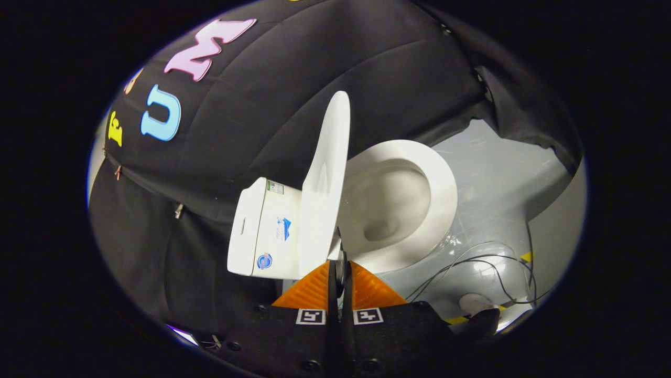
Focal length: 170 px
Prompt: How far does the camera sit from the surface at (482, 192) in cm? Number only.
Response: 53.4

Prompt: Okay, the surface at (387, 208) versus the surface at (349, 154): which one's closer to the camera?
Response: surface at (387, 208)

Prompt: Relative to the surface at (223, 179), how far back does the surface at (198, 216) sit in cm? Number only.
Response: 12.3

